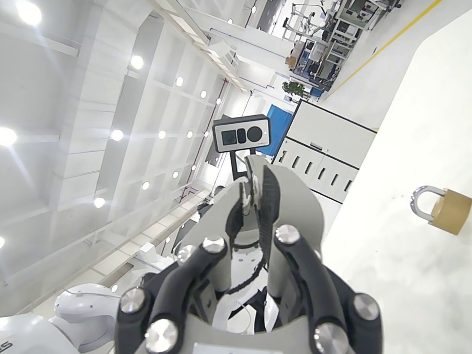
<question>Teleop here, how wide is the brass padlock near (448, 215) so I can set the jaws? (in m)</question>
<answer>0.060 m</answer>
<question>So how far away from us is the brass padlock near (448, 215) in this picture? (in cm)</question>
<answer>24.3 cm</answer>
